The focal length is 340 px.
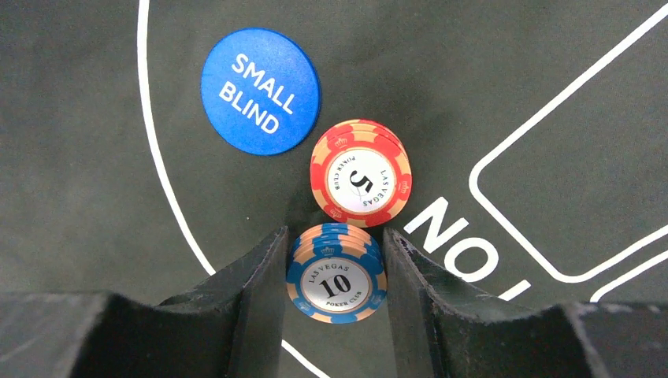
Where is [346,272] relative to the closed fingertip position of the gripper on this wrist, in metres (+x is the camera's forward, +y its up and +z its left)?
(-0.015, -0.005, -0.004)

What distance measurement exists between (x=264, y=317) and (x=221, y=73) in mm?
95

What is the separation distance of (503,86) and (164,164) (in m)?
0.146

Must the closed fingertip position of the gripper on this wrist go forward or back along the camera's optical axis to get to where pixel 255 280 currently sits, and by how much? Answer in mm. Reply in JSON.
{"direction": "back", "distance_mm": 61}

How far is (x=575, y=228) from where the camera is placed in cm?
13.7

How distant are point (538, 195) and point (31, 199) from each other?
0.242 meters

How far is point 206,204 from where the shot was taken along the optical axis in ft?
0.525

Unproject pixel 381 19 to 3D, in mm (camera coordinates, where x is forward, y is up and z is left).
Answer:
(122, 63, -15)

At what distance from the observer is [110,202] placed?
0.552 feet

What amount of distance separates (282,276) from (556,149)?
11.3 cm

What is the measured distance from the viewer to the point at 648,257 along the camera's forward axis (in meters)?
0.137

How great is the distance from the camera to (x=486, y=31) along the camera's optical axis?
0.389 ft

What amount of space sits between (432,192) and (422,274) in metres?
0.055

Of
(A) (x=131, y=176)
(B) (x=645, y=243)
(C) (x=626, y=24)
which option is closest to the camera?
(C) (x=626, y=24)

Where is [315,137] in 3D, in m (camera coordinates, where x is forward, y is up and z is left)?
(0.141, 0.023, 0.010)

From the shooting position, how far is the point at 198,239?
0.549 feet

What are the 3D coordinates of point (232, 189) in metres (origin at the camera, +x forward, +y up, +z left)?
(0.155, 0.002, 0.049)

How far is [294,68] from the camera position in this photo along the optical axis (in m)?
0.129

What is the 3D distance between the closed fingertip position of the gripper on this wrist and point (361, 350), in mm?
64

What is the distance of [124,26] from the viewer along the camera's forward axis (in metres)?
0.137

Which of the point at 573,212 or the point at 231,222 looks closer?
the point at 573,212

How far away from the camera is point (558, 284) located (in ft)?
0.482

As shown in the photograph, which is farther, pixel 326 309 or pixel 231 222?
pixel 231 222

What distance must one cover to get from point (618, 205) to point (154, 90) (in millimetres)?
195

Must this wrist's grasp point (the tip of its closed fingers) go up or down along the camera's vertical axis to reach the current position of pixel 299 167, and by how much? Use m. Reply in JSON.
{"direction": "up", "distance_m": 0.037}

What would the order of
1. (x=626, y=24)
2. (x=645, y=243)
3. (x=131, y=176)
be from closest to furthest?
(x=626, y=24) < (x=645, y=243) < (x=131, y=176)

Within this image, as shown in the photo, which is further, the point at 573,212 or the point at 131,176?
the point at 131,176
